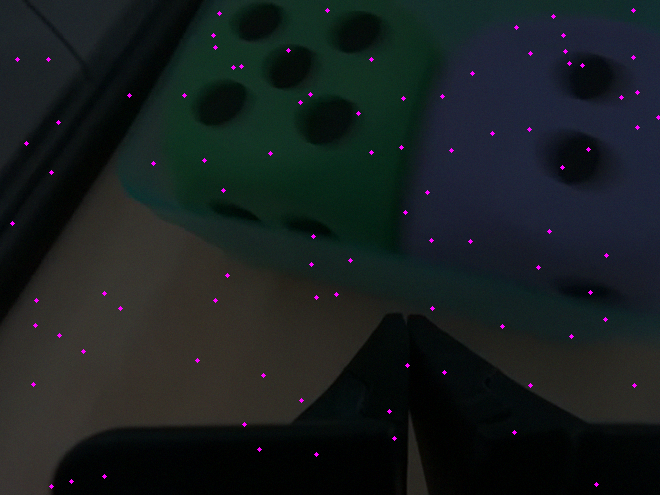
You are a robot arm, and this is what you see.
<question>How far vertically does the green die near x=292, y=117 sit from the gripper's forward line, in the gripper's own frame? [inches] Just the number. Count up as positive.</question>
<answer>+2</answer>
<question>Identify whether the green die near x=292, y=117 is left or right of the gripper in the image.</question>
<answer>left</answer>
